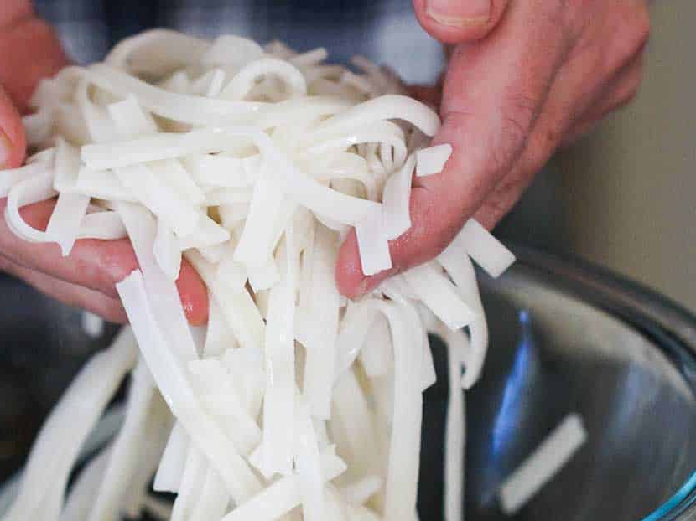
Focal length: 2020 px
What's the depth to the white flat noodle at (542, 463) (cm)? Format: JSON Answer: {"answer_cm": 50.0}
Which of these is closer to the viewer: the point at (547, 373) or the point at (130, 208)? Format: JSON Answer: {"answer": "point at (130, 208)"}
Would the point at (403, 476) be farther from the viewpoint than the point at (85, 38)? Format: JSON Answer: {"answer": false}
distance the point at (547, 373) and the white flat noodle at (542, 463)
Use cm. Format: JSON Answer: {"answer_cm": 2.2}
how far away is the point at (85, 38) from the point at (403, 476)
Use cm. Format: JSON Answer: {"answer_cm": 27.2}
